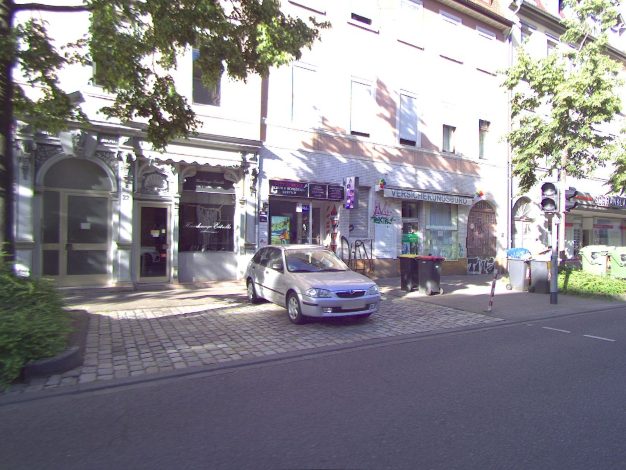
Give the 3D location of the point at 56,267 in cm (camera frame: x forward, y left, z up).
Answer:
(1034, 674, -82)

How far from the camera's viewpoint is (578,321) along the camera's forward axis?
739cm

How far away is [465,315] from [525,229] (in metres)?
15.8

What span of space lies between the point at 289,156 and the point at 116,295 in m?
6.74

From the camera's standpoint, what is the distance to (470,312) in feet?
26.9

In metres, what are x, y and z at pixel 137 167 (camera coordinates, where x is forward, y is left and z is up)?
(11.10, 4.96, 1.84)

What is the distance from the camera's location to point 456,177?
17312mm

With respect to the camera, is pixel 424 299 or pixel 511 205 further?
pixel 511 205

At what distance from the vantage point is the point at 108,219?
11.0 meters

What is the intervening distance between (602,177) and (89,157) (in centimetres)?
2778

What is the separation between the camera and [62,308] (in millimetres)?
5736

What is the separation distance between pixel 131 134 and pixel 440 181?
12.2m

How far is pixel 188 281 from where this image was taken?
11845 millimetres

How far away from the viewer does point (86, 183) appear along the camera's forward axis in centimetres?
1073

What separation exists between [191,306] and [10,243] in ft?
12.2

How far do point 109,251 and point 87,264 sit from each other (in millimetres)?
645

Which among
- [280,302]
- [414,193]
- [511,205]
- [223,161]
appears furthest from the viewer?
[511,205]

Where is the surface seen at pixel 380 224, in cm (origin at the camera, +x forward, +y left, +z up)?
(1519, -270, 41)

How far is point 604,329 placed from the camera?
666 cm

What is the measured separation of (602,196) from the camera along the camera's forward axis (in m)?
21.1

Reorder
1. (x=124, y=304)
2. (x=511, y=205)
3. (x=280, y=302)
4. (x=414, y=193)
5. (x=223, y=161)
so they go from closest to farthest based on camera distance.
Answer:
(x=280, y=302)
(x=124, y=304)
(x=223, y=161)
(x=414, y=193)
(x=511, y=205)

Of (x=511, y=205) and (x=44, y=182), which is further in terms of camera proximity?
(x=511, y=205)
